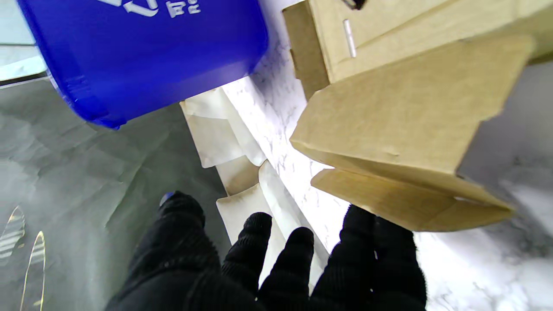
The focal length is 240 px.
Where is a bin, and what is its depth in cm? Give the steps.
Pixel: (139, 53)
Edges: (46, 64), (255, 64)
Size in the image = 255 − 46 = 209 px
Actual size ≈ 24.5 cm
Depth = focal length × actual size / size in the image = 240 × 24.5 / 209 = 28.1 cm
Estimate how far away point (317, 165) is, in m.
0.33
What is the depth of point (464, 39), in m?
0.12
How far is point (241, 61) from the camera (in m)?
0.33
